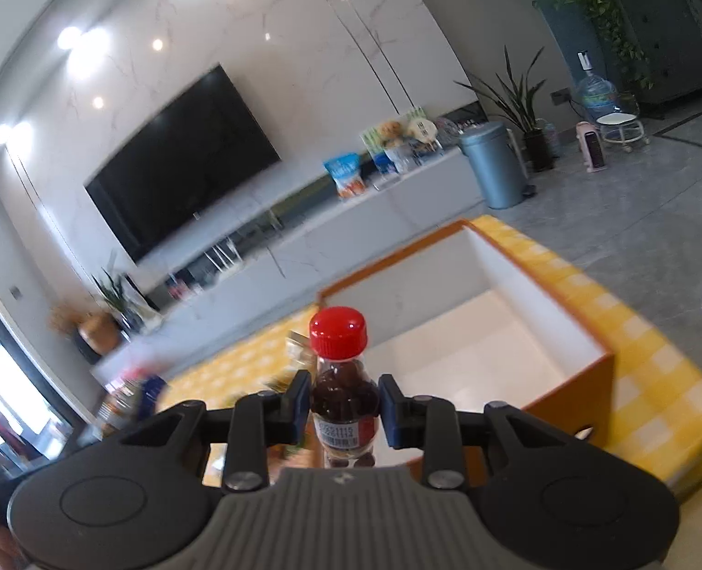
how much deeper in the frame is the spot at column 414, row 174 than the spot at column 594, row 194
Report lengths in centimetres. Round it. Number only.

45

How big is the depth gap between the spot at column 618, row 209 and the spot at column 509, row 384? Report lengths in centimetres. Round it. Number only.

69

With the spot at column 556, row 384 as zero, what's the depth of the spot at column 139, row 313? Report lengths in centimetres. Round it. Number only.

178

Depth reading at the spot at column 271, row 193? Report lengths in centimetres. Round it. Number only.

187

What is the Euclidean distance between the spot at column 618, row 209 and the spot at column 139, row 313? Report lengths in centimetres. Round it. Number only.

271

